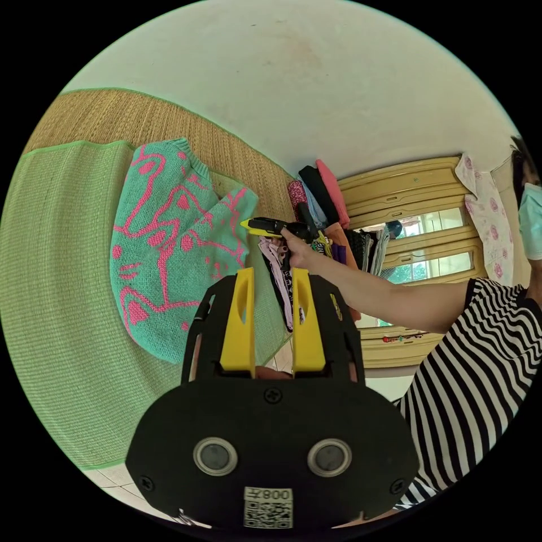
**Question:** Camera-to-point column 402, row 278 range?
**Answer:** 110.7 centimeters

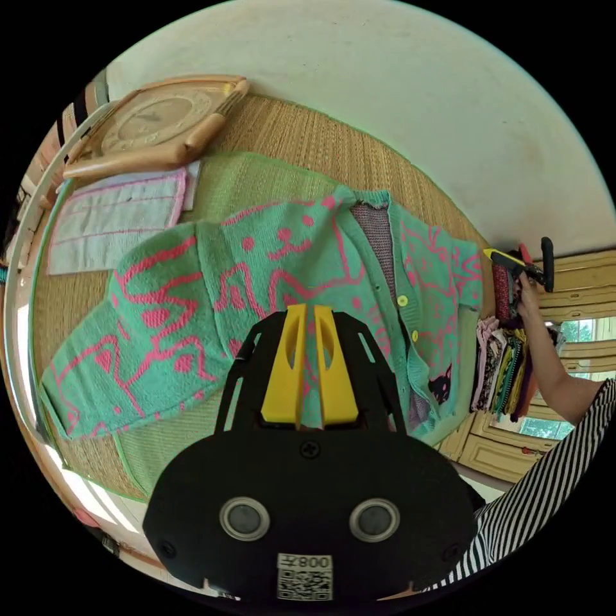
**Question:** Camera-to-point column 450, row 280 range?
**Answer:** 44.7 centimeters

